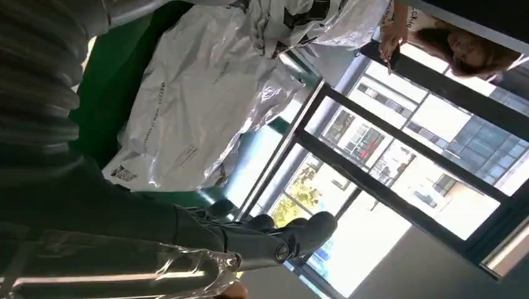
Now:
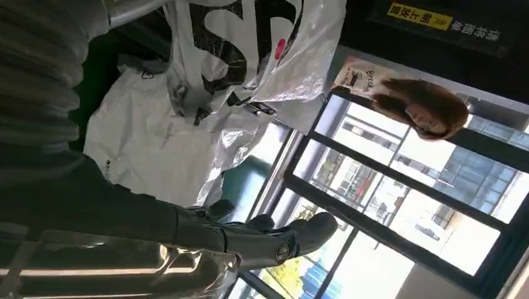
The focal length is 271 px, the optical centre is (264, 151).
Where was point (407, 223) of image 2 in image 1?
[407, 189]
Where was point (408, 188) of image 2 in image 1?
[414, 155]
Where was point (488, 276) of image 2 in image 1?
[479, 241]
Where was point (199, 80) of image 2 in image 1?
[280, 13]
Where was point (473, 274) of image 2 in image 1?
[465, 239]
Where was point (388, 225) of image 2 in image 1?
[389, 188]
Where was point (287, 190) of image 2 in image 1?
[296, 145]
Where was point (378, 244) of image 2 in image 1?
[377, 205]
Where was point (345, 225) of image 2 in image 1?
[346, 184]
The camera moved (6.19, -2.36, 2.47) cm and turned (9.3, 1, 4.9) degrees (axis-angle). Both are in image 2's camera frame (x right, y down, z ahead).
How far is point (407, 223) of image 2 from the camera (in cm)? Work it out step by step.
In image 1: (407, 189)
Lens distortion: small
Corrected for the turn = (407, 189) rotated by (-9.3, -1, -4.9) degrees = (410, 222)
Shift in x = 410 - 407 = 3 px, too small to triangulate
Depth ~ 264.8 cm
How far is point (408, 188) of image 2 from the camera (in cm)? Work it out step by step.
In image 1: (414, 155)
Lens distortion: small
Corrected for the turn = (414, 155) rotated by (-9.3, -1, -4.9) degrees = (411, 186)
Shift in x = 411 - 408 = 3 px, too small to triangulate
Depth ~ 266.7 cm
